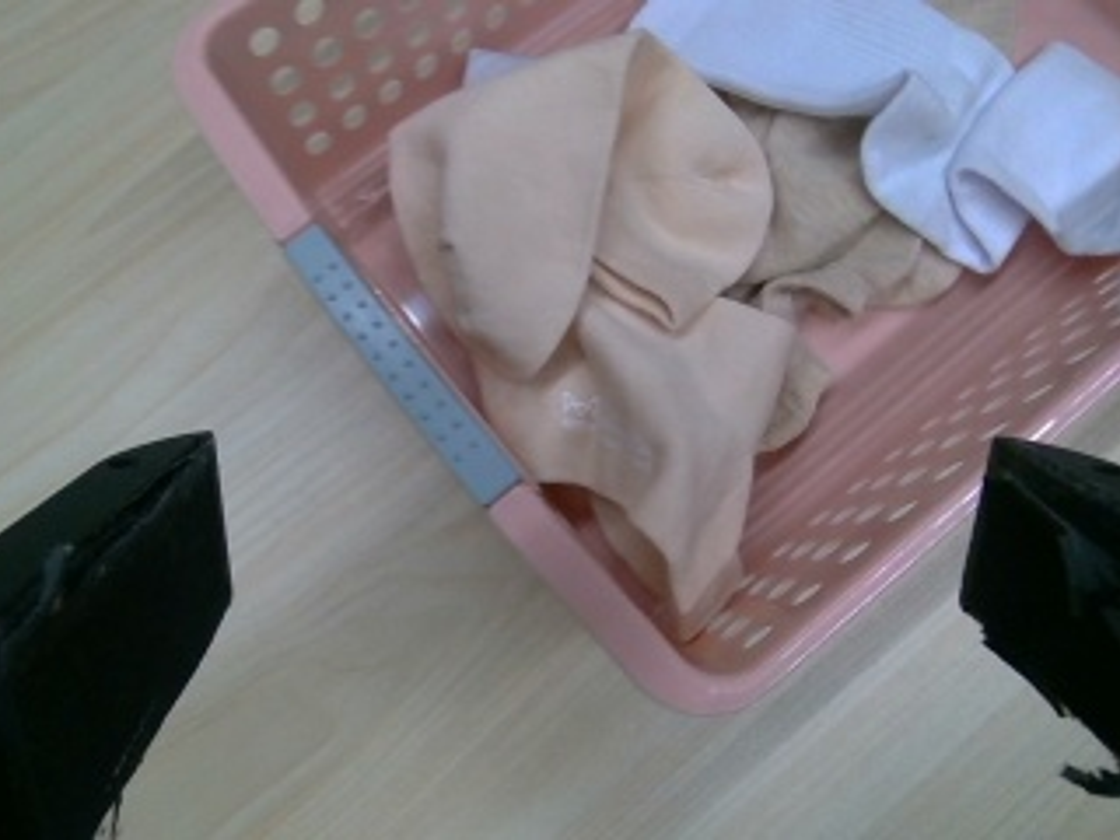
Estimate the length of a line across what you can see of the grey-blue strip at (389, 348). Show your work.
True span ≈ 7.8 cm
Endpoints: (298, 234), (503, 491)
Apparent span = √((503 − 298)² + (491 − 234)²) = 329 px
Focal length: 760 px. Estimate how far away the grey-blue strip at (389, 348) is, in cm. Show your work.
Distance = focal length × true span / apparent span = 760 × 7.8 / 329 = 18.0 cm
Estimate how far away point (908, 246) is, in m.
0.243
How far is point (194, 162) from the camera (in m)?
0.276
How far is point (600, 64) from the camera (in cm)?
21.0
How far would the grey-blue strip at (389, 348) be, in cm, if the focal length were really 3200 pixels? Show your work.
Distance = focal length × true span / apparent span = 3200 × 7.8 / 329 = 75.9 cm
